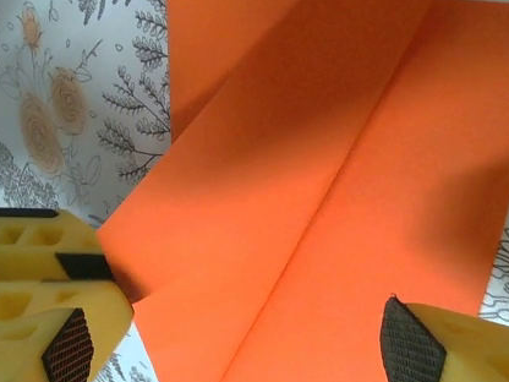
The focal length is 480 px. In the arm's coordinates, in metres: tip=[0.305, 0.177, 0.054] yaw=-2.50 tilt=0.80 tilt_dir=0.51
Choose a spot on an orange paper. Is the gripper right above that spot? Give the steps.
Orange paper: at (341, 176)
Where the gripper would land: (347, 249)
Gap right in the picture ≈ -0.003 m
Gap up in the picture ≈ 0.019 m
Picture right, in the arm's axes = (cos(yaw), sin(yaw)) = (cos(-2.50), sin(-2.50)) = (-0.801, -0.598)
Picture up, in the arm's axes = (-sin(yaw), cos(yaw)) = (0.598, -0.801)
Move = gap right · picture right + gap up · picture up = -0.003 · (-0.801, -0.598) + 0.019 · (0.598, -0.801) = (0.014, -0.013) m
Target = tip + move = (0.305, 0.177) + (0.014, -0.013) = (0.319, 0.164) m
Length of the move = √(0.014² + (-0.013)²) = 0.019 m
Lined up (within 0.02 m)? 0.019 < 0.02, so yes
